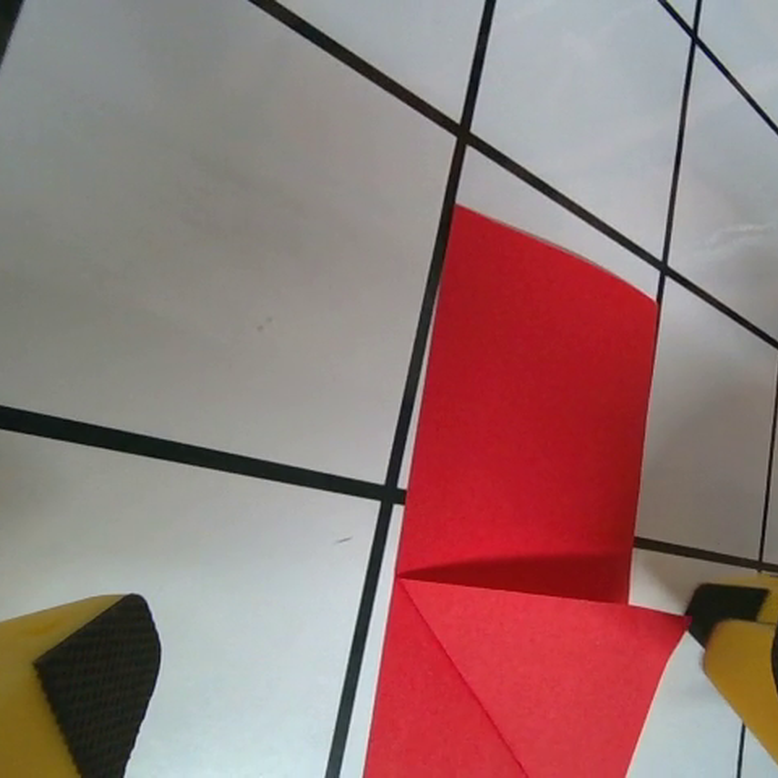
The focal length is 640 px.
[request] What's the planar correction from the current tool axis to the tile near (175, 242)?
1) 58 millimetres right / 42 millimetres up
2) 58 millimetres left / 42 millimetres up
3) 58 millimetres right / 42 millimetres down
4) 58 millimetres left / 42 millimetres down
[reply] 2)
[request] How far am I from the red paper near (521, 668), measured at the fingertips?
1) 29 millimetres
2) 55 millimetres
3) 105 millimetres
4) 198 millimetres
[reply] 3)
[request] Along the tool's pointing axis, how far past the tip is the tile near (175, 242)?
1) 59 millimetres
2) 121 millimetres
3) 173 millimetres
4) 85 millimetres
[reply] 1)
